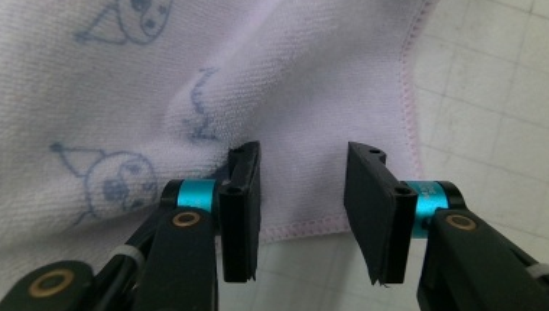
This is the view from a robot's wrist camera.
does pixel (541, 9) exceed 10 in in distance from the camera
no
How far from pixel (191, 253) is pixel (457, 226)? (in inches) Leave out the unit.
2.3
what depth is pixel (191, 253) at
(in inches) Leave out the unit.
2.4
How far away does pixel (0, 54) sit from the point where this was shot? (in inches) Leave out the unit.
3.1
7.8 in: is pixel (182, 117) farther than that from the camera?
no
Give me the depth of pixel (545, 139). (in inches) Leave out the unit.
6.1
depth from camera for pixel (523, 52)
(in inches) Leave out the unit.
6.0
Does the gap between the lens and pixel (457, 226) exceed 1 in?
yes
